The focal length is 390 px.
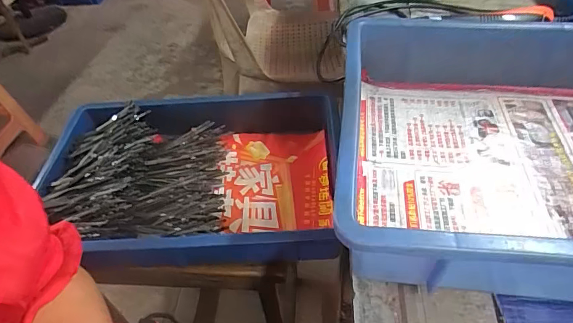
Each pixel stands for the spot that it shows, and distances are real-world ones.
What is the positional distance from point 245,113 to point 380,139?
12.75 inches

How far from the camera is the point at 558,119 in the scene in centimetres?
41.8

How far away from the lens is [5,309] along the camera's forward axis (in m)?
0.260

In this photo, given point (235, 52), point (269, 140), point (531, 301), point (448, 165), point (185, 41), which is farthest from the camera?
point (185, 41)

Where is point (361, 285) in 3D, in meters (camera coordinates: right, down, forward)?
(0.057, 0.094, 0.299)

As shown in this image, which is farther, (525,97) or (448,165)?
(525,97)

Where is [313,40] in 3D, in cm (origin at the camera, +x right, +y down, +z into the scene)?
(7.0, -31.4, 102.9)

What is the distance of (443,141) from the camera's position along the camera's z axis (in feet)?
1.319

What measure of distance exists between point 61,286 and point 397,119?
0.349 m

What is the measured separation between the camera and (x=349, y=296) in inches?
33.83

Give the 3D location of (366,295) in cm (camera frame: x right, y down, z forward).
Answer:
(6.0, 10.0, 29.4)

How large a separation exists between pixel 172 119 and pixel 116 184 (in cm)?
17.5

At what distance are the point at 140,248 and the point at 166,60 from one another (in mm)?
1583

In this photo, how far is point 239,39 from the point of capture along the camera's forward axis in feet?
2.748

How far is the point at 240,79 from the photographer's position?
3.092 feet

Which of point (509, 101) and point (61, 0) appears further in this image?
point (61, 0)

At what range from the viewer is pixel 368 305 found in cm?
28.8

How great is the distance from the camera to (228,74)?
1.040 m

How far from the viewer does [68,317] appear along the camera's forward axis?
292mm

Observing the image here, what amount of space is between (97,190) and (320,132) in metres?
0.352

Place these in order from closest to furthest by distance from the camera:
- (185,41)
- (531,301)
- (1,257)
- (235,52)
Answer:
(1,257) < (531,301) < (235,52) < (185,41)

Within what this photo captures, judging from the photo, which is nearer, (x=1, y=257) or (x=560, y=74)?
(x=1, y=257)

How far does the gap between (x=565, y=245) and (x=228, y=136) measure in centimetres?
52.7
